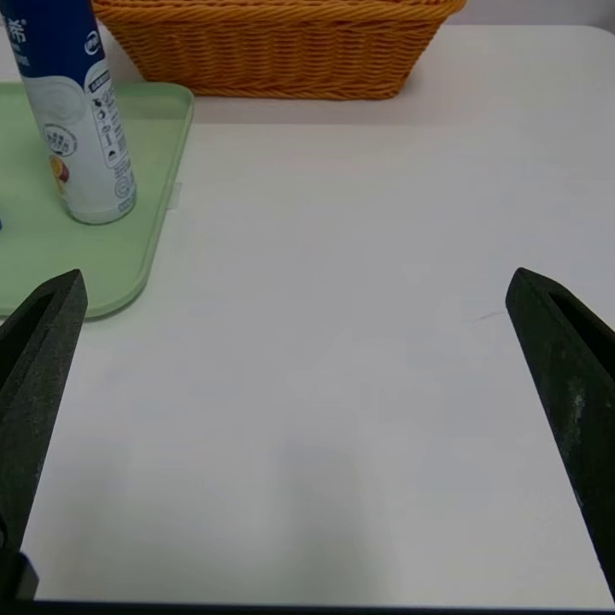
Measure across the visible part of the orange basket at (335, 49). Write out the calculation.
Real size: about 24.0 cm
Edge pixels: (125, 49), (424, 49)
Apparent size = 424 - 125 = 299 px
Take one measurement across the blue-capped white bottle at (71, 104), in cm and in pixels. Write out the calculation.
Real size: about 4.7 cm
Edge pixels: (34, 116), (113, 92)
Apparent size = sqrt((113 - 34)^2 + (116 - 92)^2) = 83 px
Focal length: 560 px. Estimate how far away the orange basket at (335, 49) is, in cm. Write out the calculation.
Depth = focal length * real size / apparent size = 560 * 24.0 / 299 = 44.9 cm
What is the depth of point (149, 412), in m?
0.28
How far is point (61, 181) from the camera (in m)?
0.35
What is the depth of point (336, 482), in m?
0.25
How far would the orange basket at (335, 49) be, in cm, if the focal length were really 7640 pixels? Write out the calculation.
Depth = focal length * real size / apparent size = 7640 * 24.0 / 299 = 613.2 cm
